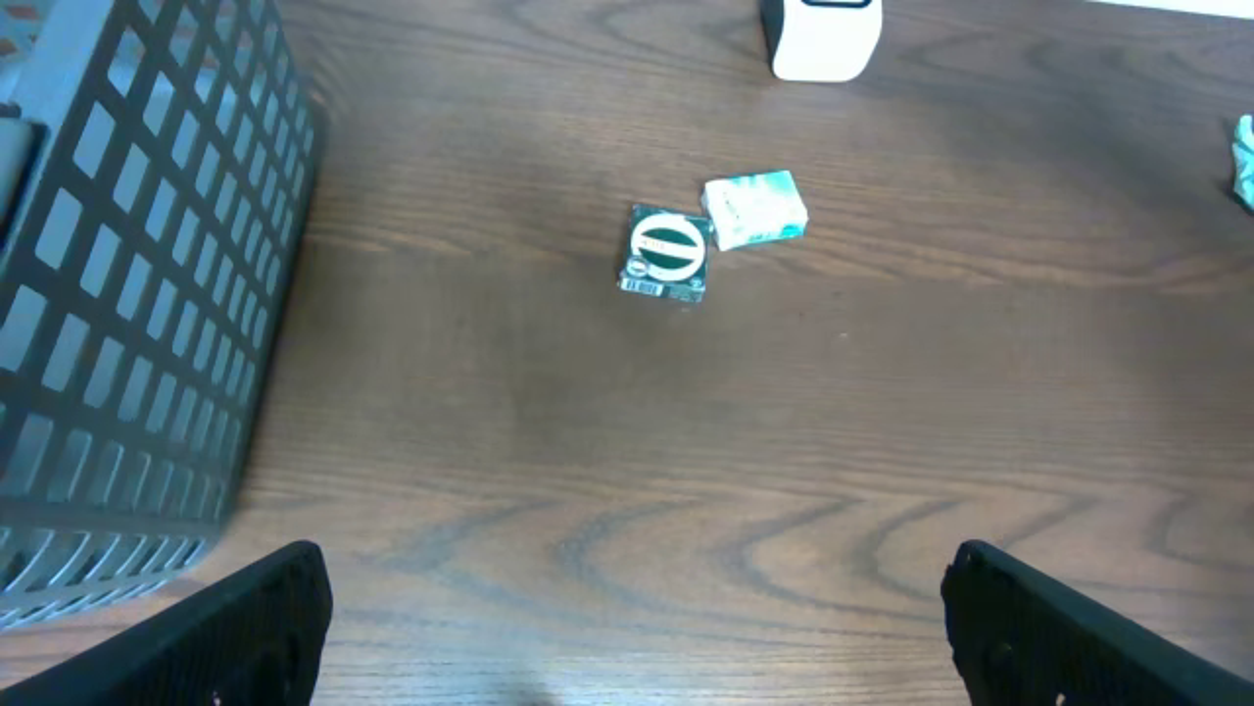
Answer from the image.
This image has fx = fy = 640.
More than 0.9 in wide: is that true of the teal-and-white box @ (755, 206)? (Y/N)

Y

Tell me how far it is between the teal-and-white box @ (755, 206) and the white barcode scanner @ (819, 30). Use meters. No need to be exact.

The distance is about 0.18 m.

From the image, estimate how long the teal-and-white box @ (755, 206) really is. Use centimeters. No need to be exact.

8 cm, roughly.

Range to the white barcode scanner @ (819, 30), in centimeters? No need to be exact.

That's 54 cm.

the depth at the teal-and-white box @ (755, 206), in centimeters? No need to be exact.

49 cm from the camera.

